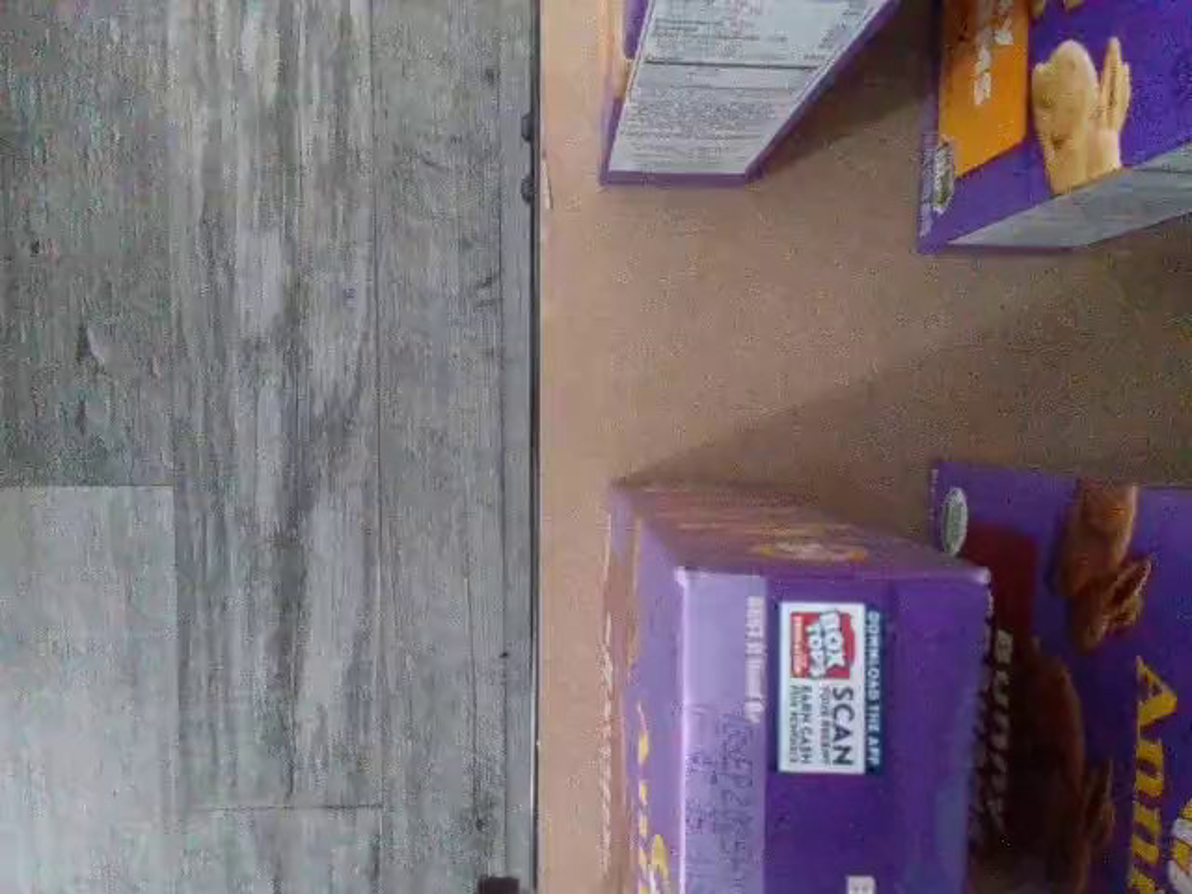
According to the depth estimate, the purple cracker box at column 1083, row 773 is 25.7 centimetres from the camera.
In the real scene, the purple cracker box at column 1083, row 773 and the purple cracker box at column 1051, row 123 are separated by 15.2 centimetres, point to point.
